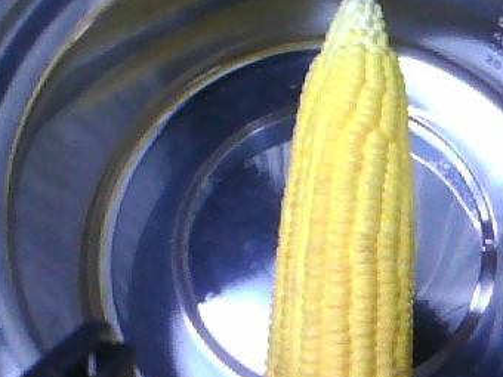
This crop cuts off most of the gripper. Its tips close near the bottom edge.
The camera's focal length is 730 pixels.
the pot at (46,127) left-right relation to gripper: left
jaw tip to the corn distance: 10.8 centimeters
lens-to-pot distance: 24.6 centimeters
